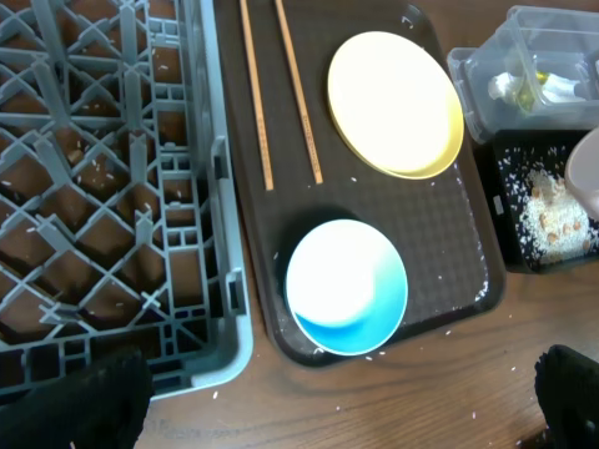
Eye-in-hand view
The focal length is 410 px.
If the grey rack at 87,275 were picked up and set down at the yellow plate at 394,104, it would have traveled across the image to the right.
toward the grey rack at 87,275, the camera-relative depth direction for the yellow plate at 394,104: closer
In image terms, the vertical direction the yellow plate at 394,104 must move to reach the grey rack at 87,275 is down.
